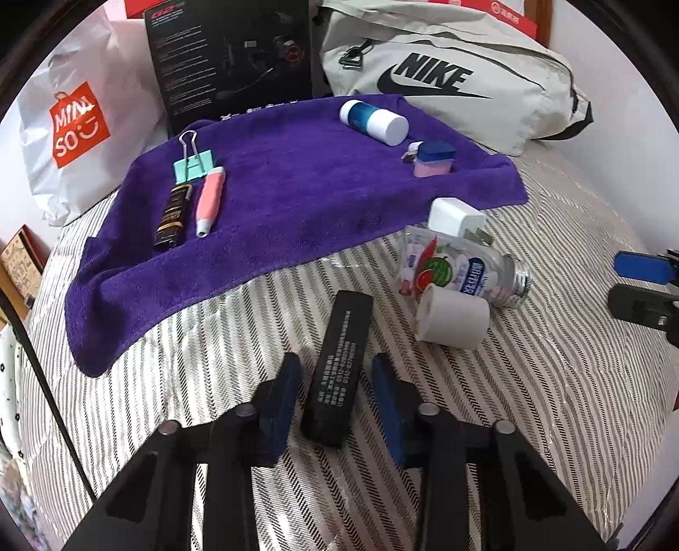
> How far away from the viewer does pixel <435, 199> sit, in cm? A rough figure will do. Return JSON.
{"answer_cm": 16}
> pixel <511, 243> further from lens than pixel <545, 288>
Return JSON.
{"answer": true}
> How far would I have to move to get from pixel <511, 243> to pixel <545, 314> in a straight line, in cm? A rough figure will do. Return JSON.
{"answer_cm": 6}
